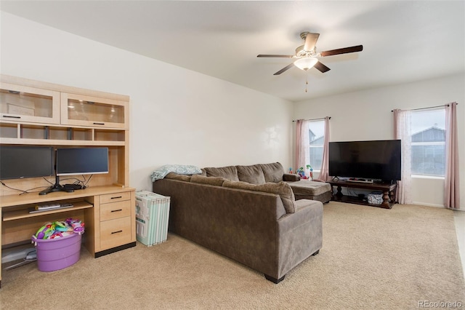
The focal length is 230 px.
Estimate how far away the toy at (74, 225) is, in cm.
250.8
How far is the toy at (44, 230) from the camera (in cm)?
231.0
